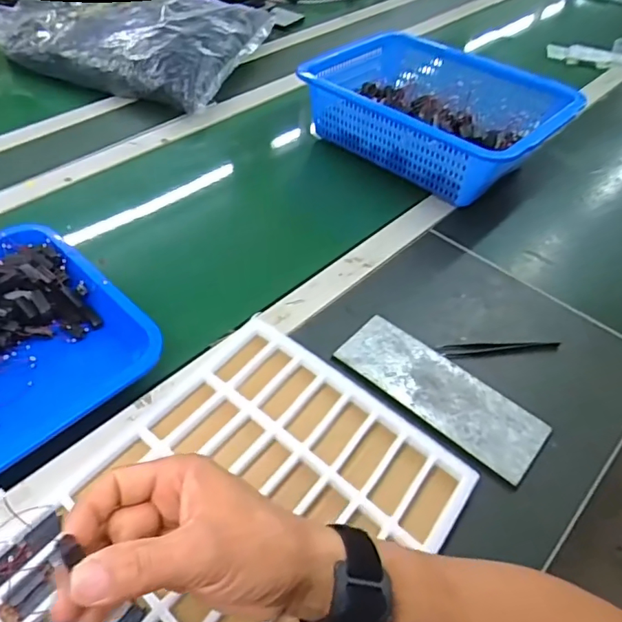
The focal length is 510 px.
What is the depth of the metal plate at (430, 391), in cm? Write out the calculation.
Endpoints: (355, 332), (534, 459)
Actual size ≈ 21.5 cm
Size in the image = √((534 - 355)² + (459 - 332)²) = 219 px
Depth = focal length × actual size / size in the image = 510 × 21.5 / 219 = 50.1 cm
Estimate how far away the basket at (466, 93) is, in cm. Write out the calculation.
Endpoints: (297, 67), (538, 147)
Actual size ≈ 37.4 cm
Size in the image = √((538 - 297)² + (147 - 67)²) = 254 px
Depth = focal length × actual size / size in the image = 510 × 37.4 / 254 = 75.1 cm
